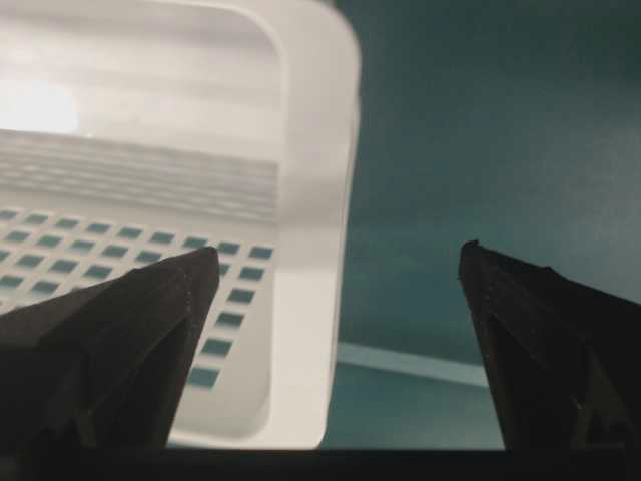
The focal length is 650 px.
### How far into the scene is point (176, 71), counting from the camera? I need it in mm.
267mm.

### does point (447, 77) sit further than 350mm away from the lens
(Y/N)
N.

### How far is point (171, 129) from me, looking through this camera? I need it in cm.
28.0cm.

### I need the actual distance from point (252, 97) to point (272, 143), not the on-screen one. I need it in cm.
2.1cm.

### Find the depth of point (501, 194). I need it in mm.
271mm.

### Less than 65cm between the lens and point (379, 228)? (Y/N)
Y.

